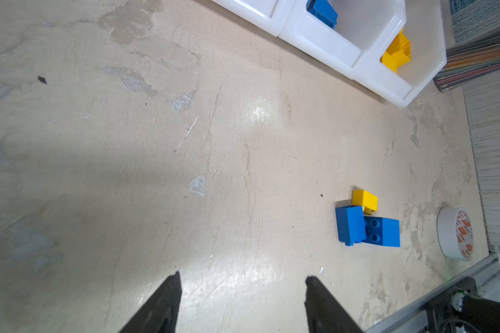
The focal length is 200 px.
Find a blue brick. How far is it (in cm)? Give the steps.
Pixel: (382, 228)
Edges: (365, 230), (399, 233)
Size in the image = sqrt((399 - 365)^2 + (233 - 230)^2) = 34 px
Actual size ≈ 4.3 cm
Distance from the camera = focal length * actual size / size in the image = 200 * 4.3 / 34 = 25.3 cm
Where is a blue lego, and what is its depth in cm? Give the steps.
Pixel: (348, 214)
Edges: (337, 227), (364, 224)
Size in the image = sqrt((364 - 337)^2 + (227 - 224)^2) = 27 px
Actual size ≈ 3.3 cm
Distance from the camera = focal length * actual size / size in the image = 200 * 3.3 / 27 = 24.4 cm
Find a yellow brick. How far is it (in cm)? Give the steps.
Pixel: (362, 198)
Edges: (352, 194), (376, 208)
Size in the image = sqrt((376 - 352)^2 + (208 - 194)^2) = 28 px
Actual size ≈ 3.5 cm
Distance from the camera = focal length * actual size / size in the image = 200 * 3.5 / 28 = 25.0 cm
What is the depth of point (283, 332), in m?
0.199
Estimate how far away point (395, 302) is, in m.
0.291
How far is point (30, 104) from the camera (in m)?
0.130
